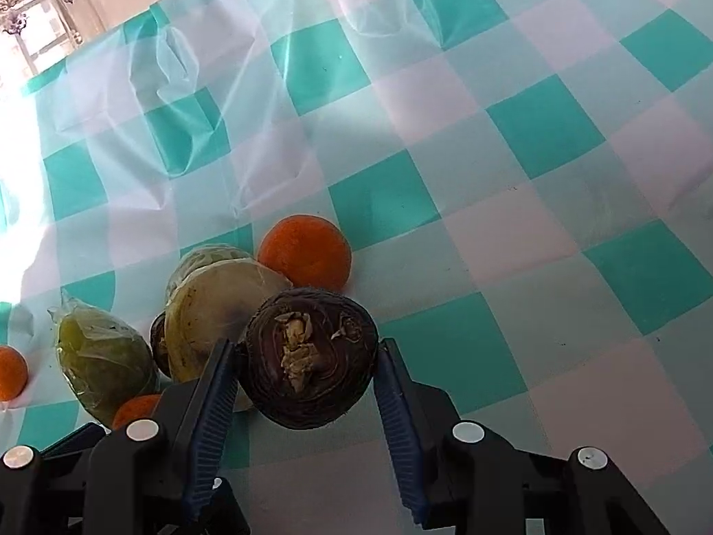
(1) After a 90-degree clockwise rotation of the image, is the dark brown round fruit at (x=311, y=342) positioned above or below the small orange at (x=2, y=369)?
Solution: Below.
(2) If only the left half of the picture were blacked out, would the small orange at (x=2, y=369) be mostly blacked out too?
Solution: Yes.
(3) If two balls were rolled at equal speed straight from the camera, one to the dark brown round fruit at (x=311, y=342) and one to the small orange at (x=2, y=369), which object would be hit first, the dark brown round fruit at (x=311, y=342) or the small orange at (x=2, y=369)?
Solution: The dark brown round fruit.
